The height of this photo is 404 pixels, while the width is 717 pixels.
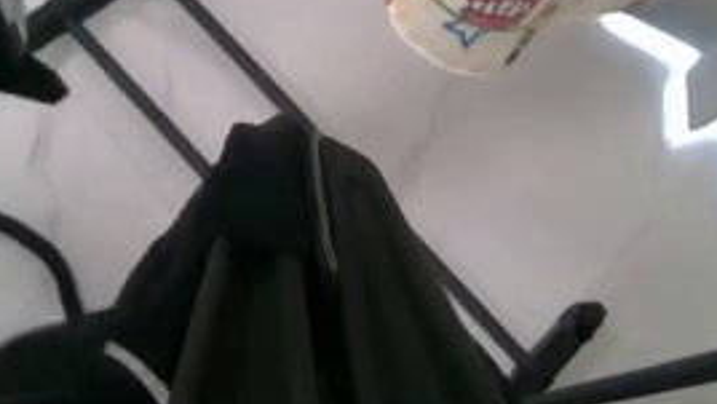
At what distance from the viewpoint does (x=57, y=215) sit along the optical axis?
3.110ft

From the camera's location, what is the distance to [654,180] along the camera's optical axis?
1251 mm

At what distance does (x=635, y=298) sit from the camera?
1.183 metres

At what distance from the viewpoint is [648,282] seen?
47.12 inches

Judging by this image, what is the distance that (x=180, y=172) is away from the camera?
101.5cm

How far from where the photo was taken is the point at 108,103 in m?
1.008

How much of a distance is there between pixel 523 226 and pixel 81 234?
0.559 metres

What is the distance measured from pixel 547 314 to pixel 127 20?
64.0cm

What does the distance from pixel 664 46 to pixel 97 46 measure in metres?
0.802

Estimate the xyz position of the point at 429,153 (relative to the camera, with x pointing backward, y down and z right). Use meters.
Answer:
(-1.144, -0.063, 0.086)

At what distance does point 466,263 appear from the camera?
1.113m

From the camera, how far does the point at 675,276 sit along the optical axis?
1215mm

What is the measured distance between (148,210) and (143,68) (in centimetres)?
18.2

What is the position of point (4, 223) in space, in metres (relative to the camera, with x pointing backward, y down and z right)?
(-0.921, 0.024, -0.395)

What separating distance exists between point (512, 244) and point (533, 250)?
30 millimetres

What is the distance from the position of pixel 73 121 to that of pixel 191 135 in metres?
0.141

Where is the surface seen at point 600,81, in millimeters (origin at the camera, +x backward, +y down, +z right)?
(-1272, -170, 331)

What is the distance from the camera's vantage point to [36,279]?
92.0 cm
